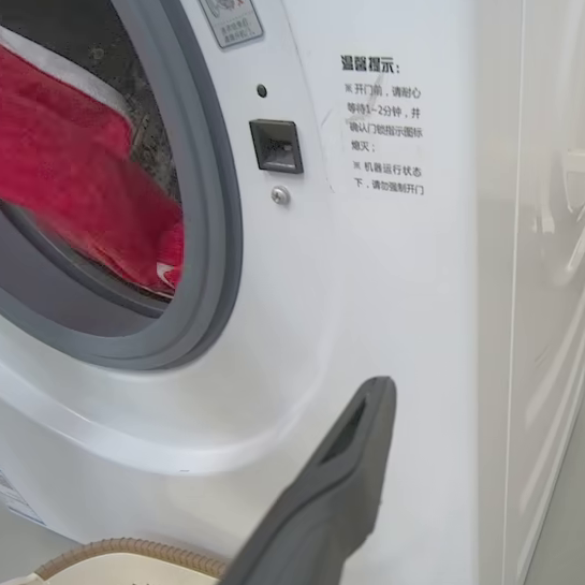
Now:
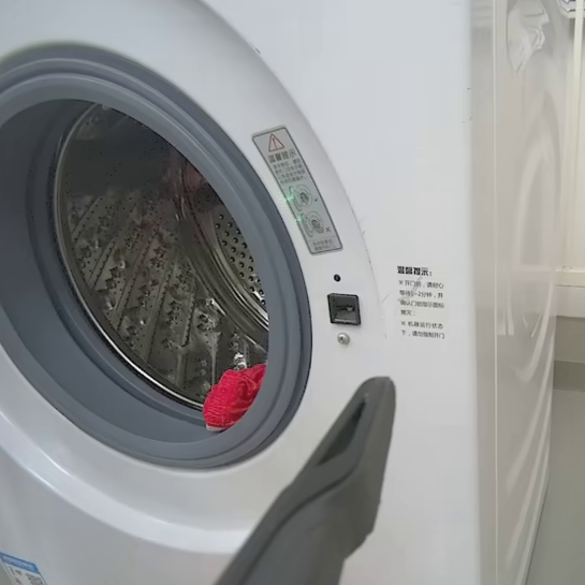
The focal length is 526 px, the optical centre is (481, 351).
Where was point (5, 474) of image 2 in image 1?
out of view
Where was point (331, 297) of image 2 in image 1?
[255, 126]
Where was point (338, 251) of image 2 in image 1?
[259, 42]
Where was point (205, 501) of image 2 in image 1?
[147, 410]
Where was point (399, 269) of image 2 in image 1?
[345, 63]
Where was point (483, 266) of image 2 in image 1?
[495, 65]
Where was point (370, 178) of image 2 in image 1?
out of view
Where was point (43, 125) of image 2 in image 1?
out of view
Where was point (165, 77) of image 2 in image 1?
out of view
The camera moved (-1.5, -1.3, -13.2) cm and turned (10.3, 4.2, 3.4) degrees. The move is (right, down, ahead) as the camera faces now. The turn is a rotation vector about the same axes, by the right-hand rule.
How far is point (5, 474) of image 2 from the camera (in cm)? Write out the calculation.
Match in image 1: out of view, so can't triangulate
Depth ≈ 52.7 cm
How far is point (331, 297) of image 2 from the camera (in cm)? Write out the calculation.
Match in image 1: (255, 126)
Lens distortion: small
Corrected for the turn = (255, 126) rotated by (-10.3, -4.2, -3.4) degrees = (212, 239)
Shift in x = 212 - 331 = -119 px
Pixels from centre = 212 - 481 = -269 px
Depth = (focal length × move right - pixels from centre × move ahead) / shift = (526 × (-1.5) - (-269) × (-13.2)) / (-119) = (-789 - 3550.8) / (-119) = -4339.8 / (-119) = 36.5 cm
